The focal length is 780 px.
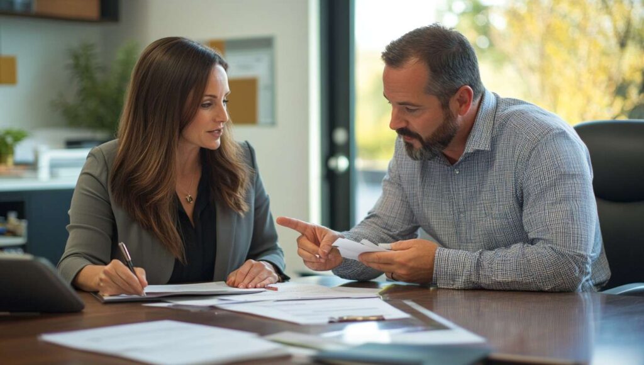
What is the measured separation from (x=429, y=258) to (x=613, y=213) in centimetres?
67

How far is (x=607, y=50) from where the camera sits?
3.20 metres

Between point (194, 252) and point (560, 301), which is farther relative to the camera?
point (194, 252)

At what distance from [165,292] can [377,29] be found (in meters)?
2.55

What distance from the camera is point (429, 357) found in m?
1.03

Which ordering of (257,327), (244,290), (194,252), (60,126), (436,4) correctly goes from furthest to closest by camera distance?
(60,126)
(436,4)
(194,252)
(244,290)
(257,327)

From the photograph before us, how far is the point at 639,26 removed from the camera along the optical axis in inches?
122

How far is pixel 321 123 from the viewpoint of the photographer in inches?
156

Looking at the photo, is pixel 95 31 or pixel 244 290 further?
pixel 95 31

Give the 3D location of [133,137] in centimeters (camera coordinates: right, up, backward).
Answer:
(-50, 12, -204)

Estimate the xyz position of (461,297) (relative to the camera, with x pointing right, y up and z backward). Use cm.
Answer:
(28, -23, -158)

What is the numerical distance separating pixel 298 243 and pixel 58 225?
2.12m

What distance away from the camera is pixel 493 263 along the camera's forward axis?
1.68 m

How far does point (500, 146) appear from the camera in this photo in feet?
6.24

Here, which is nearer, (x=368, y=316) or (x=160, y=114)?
(x=368, y=316)

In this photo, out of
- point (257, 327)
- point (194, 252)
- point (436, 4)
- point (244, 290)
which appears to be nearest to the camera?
point (257, 327)

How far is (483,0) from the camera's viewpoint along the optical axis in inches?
139

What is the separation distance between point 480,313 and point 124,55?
129 inches

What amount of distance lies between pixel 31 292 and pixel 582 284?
1217 mm

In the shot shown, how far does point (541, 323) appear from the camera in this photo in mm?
1313

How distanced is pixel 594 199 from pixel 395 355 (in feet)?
3.04

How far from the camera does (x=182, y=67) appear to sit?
2004mm

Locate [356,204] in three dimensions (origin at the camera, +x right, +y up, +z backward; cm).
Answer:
(18, -11, -400)
